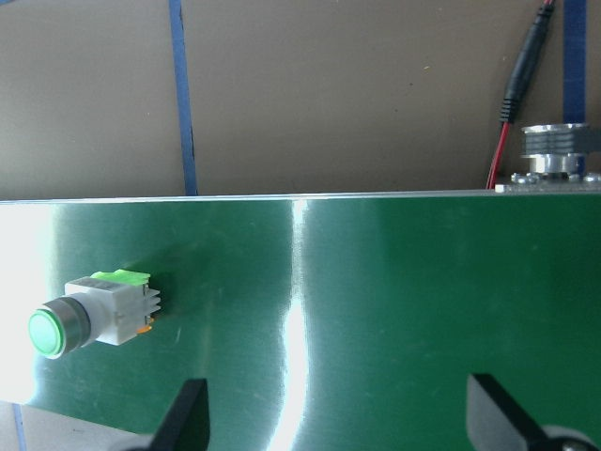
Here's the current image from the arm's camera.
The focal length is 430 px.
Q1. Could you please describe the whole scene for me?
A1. A glossy green surface that looks like a conveyor belt runs across the view, with a push button lying on its left side and bright reflections on it. Behind it is a grey-brown surface marked with blue lines, along with a red and black cable and a metal pulley-like part at the right. Two dark gripper fingers reach in from the bottom edge.

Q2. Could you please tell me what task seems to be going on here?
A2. The gripper seems to be approaching a push button lying on a green conveyor belt, perhaps to pick it up.

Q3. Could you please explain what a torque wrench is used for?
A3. A torque wrench is used to tighten a bolt or nut to a specific torque.

Q4. Which of these is closer to the viewer: pixel 542,260 or the button at 95,315?
A4. Pixel 542,260

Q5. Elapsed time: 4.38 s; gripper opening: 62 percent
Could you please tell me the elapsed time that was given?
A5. 4.38 s

Q6. Estimate the camera's range to pixel 78,27.
A6. 33.5 centimetres

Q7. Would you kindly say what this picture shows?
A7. It shows a push button with a green face and a white body on a shiny green surface, with dark gripper fingers at the bottom edge.

Q8. What's the distance from my viewpoint to pixel 388,262?
A8. 20.4 centimetres

